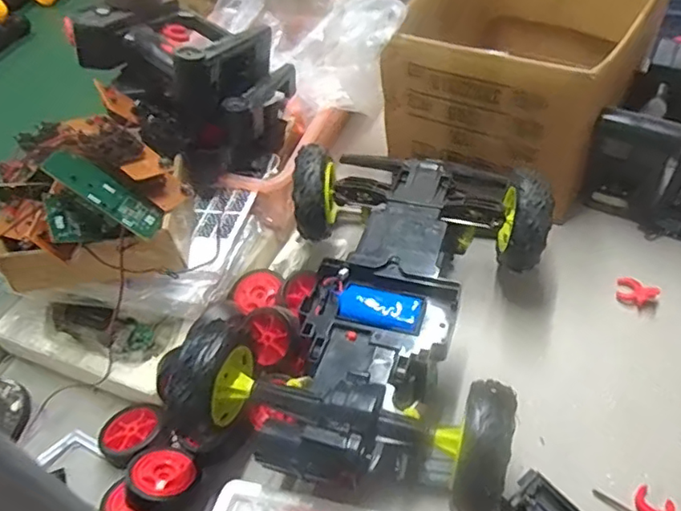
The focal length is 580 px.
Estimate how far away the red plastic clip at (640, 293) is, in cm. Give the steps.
Edges: (616, 286), (658, 302)
Physical size ≈ 4.5 cm
Apparent size = √((658 − 616)² + (302 − 286)²) = 45 px
Distance from the camera = focal length × physical size / apparent size = 580 × 4.5 / 45 = 58.0 cm
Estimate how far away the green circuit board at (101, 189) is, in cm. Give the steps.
Edges: (48, 156), (159, 230)
Physical size ≈ 11.3 cm
Apparent size = √((159 − 48)² + (230 − 156)²) = 133 px
Distance from the camera = focal length × physical size / apparent size = 580 × 11.3 / 133 = 49.3 cm
